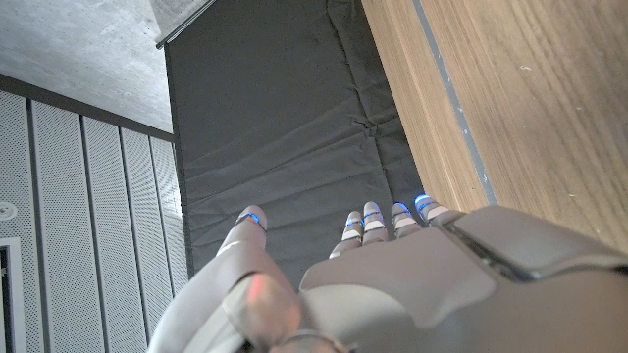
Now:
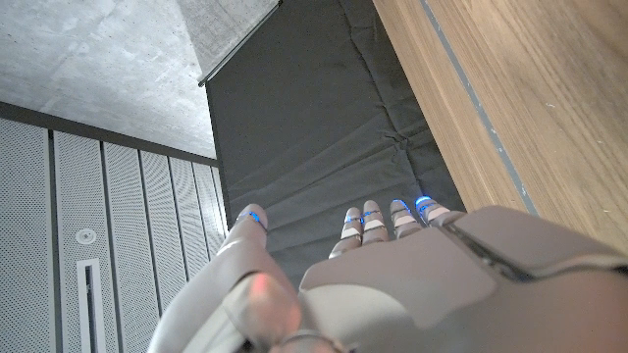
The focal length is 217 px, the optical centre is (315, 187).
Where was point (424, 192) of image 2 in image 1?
[390, 182]
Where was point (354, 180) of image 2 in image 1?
[321, 166]
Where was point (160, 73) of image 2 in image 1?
[106, 24]
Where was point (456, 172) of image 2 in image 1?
[421, 161]
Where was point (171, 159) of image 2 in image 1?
[123, 130]
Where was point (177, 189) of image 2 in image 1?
[128, 165]
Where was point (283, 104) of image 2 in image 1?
[250, 77]
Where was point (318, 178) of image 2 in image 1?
[284, 161]
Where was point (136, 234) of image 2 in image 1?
[74, 211]
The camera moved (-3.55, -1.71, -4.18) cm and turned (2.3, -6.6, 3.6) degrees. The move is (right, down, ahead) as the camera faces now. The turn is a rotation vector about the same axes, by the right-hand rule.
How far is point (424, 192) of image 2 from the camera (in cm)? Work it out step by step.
In image 1: (390, 182)
Lens distortion: small
Corrected for the turn = (390, 182) rotated by (-2.3, 6.6, -3.6) degrees = (419, 185)
Disparity in y = 185 - 192 = -7 px, too small to triangulate
Estimated depth: about 61.2 cm
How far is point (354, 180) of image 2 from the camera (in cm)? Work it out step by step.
In image 1: (321, 166)
Lens distortion: small
Corrected for the turn = (321, 166) rotated by (-2.3, 6.6, -3.6) degrees = (345, 173)
Disparity in x = 345 - 354 = -9 px, too small to triangulate
Estimated depth: about 71.8 cm
